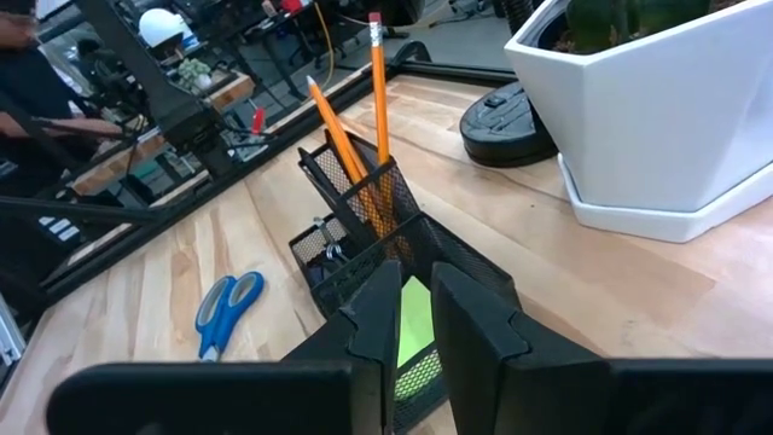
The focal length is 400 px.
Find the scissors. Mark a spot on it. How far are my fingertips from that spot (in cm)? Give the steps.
Where the fingertips would meet: at (423, 282), depth ≈ 10.9 cm
Scissors: at (234, 294), depth ≈ 41.0 cm
Forward = object depth − fingertip depth = 41.0 − 10.9 = 30.1 cm
Right of the fingertips ≈ -16.8 cm
Down from the fingertips ≈ 6.4 cm
Distance = √(forward² + right² + down²) = √(30.1² + (-16.8)² + 6.4²) = 35.1 cm
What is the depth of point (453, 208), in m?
0.37
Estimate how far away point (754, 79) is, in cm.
17.4
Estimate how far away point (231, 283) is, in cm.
42.9
